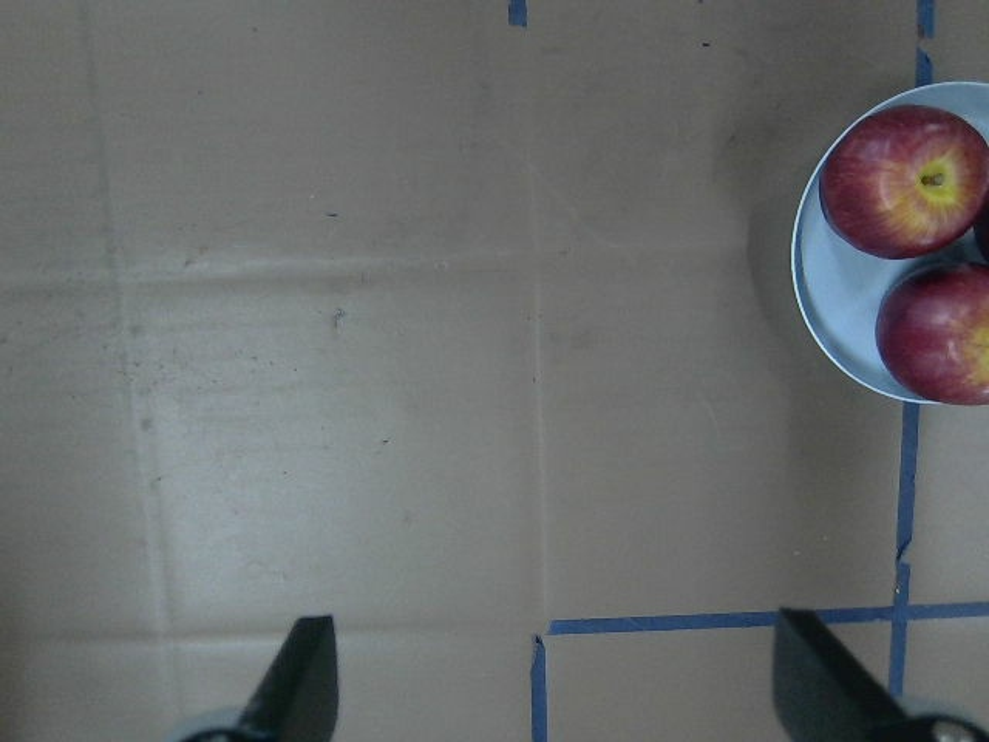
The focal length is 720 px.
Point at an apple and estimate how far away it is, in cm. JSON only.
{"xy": [904, 178], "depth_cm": 35.5}
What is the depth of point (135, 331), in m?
0.43
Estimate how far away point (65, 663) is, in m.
0.46
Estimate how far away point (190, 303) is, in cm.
43.3
